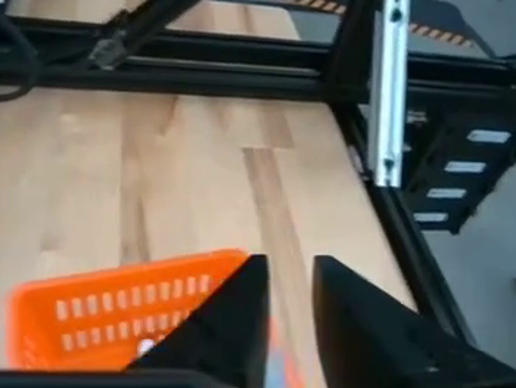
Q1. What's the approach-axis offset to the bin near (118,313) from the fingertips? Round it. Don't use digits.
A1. Eleven centimetres.

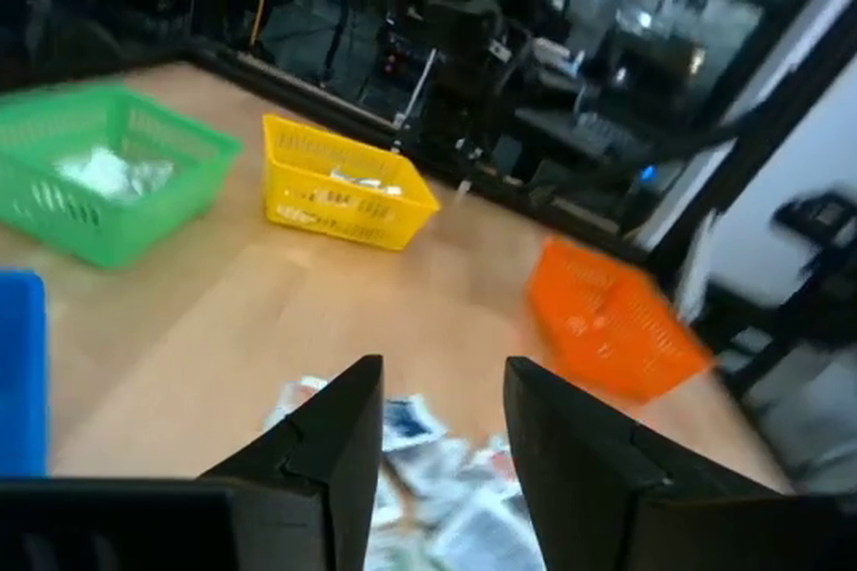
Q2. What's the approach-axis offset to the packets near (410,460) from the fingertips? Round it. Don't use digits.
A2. Thirteen centimetres.

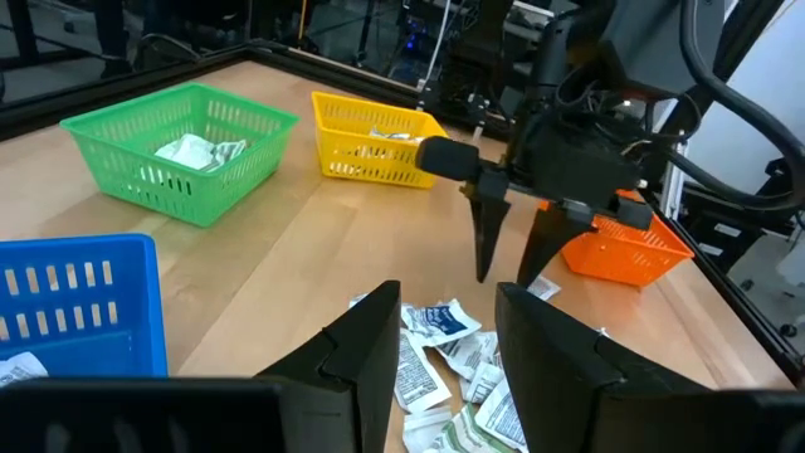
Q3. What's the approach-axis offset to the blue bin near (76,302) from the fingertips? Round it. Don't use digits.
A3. Eight centimetres.

